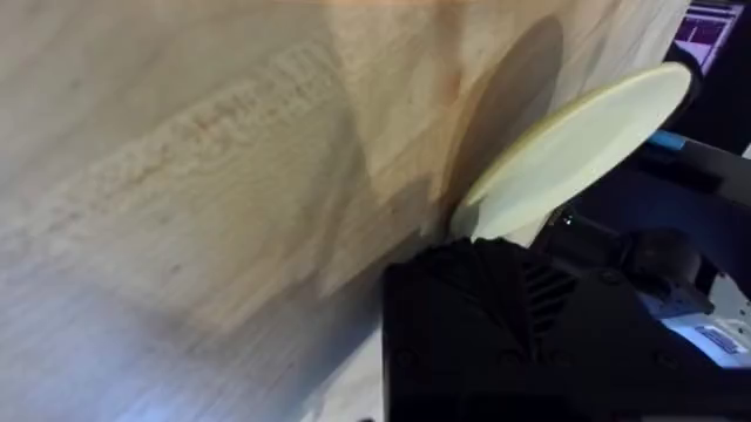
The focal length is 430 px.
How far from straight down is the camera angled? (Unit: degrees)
64
